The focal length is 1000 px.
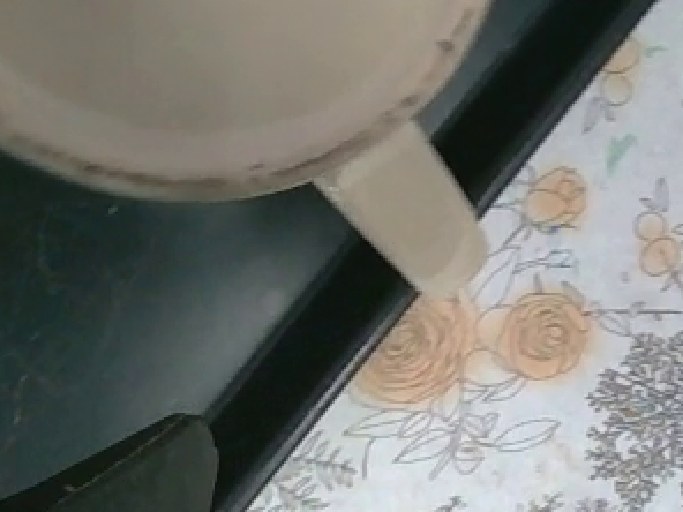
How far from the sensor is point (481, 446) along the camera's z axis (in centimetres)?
28.6

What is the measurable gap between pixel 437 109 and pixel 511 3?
0.112ft

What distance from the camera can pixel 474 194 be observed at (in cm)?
24.6

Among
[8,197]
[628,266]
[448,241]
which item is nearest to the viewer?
[448,241]

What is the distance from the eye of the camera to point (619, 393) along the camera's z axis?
291 millimetres

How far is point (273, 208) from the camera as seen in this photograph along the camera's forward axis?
0.857ft

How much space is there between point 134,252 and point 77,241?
0.013m

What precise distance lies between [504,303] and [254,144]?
0.172 metres

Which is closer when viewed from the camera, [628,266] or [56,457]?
[56,457]

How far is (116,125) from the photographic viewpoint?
0.378 ft

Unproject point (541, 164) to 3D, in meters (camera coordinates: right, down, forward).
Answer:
(0.056, -0.025, 0.274)

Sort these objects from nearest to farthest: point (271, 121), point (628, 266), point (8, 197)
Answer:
point (271, 121)
point (8, 197)
point (628, 266)

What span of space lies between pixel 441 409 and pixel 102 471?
6.73 inches

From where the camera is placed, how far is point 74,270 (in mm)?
256

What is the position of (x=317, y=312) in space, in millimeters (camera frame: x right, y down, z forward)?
(-5, 15, 263)

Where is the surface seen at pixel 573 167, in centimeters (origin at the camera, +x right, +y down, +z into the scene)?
(6.6, -2.5, 27.5)

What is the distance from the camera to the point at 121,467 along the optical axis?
122mm

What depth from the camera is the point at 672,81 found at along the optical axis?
0.276 m

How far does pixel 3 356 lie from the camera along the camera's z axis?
0.256 m

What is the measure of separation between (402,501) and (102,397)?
8.7cm

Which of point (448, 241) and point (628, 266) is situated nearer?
point (448, 241)

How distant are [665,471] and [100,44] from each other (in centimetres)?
24.3

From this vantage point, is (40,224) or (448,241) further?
(40,224)
